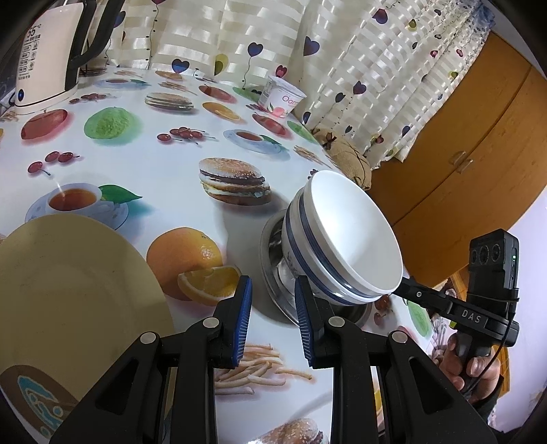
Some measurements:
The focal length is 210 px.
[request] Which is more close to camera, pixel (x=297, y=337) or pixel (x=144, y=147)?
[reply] Pixel (x=297, y=337).
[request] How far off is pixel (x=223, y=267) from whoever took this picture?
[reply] Approx. 17.1 cm.
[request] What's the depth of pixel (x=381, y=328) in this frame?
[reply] Approx. 22.5 cm.
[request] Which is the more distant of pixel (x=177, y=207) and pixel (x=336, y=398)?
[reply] Pixel (x=177, y=207).
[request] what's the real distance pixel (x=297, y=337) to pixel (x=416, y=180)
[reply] Approx. 103.2 cm.
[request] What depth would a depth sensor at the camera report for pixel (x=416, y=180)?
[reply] Approx. 84.7 cm.
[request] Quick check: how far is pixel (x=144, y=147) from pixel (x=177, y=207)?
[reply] Approx. 9.9 cm.
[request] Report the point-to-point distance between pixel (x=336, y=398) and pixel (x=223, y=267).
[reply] Approx. 14.0 cm.
